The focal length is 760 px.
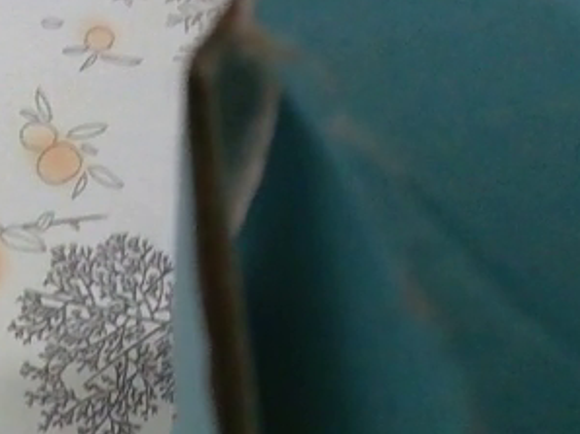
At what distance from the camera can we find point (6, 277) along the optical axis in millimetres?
189

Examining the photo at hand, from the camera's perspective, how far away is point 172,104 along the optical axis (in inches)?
8.72

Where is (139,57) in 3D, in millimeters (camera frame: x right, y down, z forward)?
(-45, -48, 223)

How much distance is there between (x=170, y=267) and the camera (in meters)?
0.20

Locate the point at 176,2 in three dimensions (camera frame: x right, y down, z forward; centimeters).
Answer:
(-3.6, -6.7, 23.4)

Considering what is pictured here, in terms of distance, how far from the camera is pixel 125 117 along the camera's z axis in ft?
0.71

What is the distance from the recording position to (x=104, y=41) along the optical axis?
222 millimetres

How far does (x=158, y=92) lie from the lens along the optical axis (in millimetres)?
222

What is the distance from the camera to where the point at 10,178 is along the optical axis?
0.652 ft

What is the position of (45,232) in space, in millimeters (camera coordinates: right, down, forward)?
(-65, 4, 196)

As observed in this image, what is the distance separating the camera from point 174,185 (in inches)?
8.35

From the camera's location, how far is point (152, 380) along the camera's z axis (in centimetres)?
19.2
